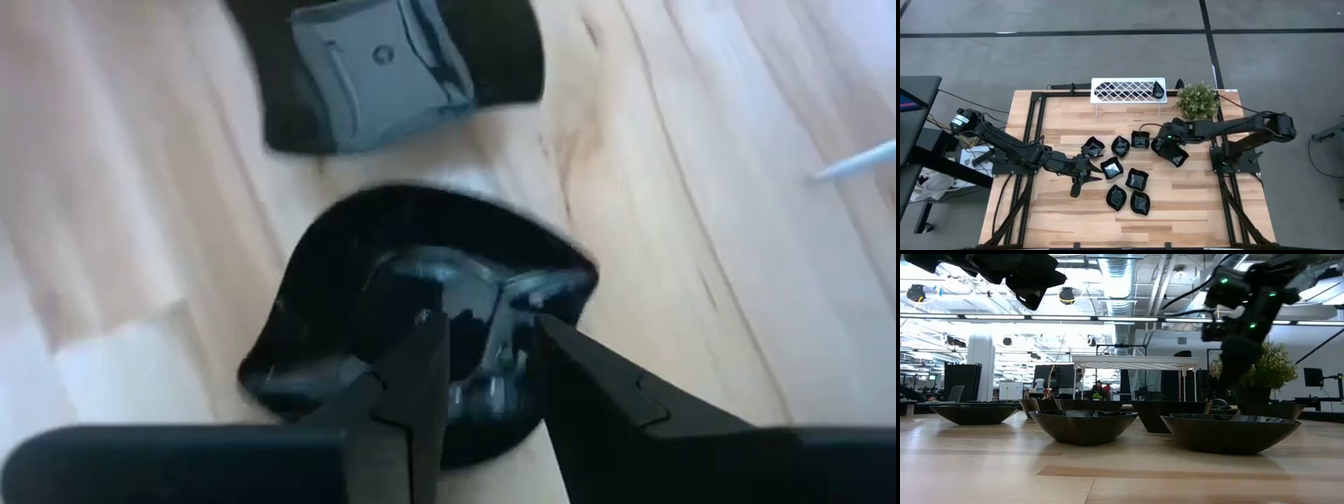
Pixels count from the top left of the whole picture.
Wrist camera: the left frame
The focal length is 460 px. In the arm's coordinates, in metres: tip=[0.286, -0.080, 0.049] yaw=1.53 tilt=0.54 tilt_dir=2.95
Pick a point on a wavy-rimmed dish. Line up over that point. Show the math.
Wavy-rimmed dish: at (336, 302)
Spot straight below the gripper: (472, 332)
Error right in the picture ≈ -0.041 m
Error up in the picture ≈ 0.008 m
Picture right, in the arm's axes = (cos(yaw), sin(yaw)) = (cos(1.53), sin(1.53)) = (0.041, 0.999)
Picture up, in the arm's axes = (-sin(yaw), cos(yaw)) = (-0.999, 0.041)
Move = error right × picture right + error up × picture up = -0.041 × (0.041, 0.999) + 0.008 × (-0.999, 0.041) = (-0.010, -0.041) m
Target = tip + move = (0.286, -0.080) + (-0.010, -0.041) = (0.276, -0.121) m
Length of the move = √((-0.010)² + (-0.041)²) = 0.042 m
Lined up before moving (within 0.02 m)? 0.042 ≥ 0.02, so no
